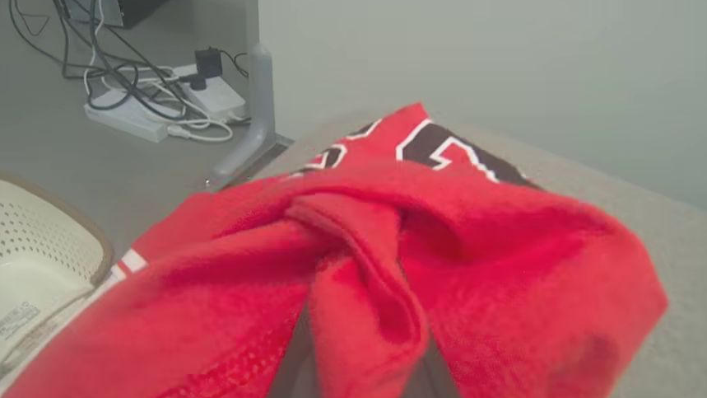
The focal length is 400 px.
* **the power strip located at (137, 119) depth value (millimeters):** 949
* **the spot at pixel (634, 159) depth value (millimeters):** 564
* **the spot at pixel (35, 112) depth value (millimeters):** 979
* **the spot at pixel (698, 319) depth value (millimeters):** 211
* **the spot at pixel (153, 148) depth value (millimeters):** 919
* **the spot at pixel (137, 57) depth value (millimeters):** 1245
